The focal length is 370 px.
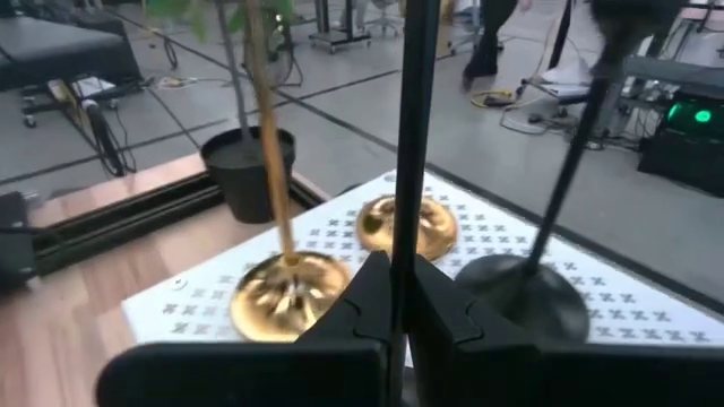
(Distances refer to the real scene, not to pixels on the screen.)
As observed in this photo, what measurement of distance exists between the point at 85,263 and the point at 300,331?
1.337 feet

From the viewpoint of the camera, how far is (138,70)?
345.7 cm

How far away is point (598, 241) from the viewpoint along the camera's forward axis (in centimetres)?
157.7

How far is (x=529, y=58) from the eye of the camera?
349.5 centimetres

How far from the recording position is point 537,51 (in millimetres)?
3560

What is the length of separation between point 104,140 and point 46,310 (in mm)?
928

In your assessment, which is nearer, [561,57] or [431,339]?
[431,339]

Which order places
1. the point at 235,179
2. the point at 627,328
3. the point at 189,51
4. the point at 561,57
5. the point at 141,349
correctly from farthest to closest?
1. the point at 189,51
2. the point at 561,57
3. the point at 235,179
4. the point at 627,328
5. the point at 141,349

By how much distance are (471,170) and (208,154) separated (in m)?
1.810

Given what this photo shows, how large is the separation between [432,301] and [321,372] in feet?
0.137

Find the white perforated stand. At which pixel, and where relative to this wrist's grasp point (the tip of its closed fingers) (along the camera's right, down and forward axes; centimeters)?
(487,244), offset (6.9, 0.6, 12.7)

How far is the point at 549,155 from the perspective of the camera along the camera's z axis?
219.9 cm

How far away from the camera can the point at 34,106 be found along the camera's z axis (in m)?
2.975

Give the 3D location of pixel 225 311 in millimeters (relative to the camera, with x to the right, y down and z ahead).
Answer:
(-73, 56, 196)

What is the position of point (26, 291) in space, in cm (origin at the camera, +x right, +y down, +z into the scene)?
(-37.7, 9.5, 41.0)

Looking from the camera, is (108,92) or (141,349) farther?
(108,92)

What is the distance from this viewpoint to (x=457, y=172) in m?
2.069

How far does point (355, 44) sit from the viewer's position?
458.2 cm
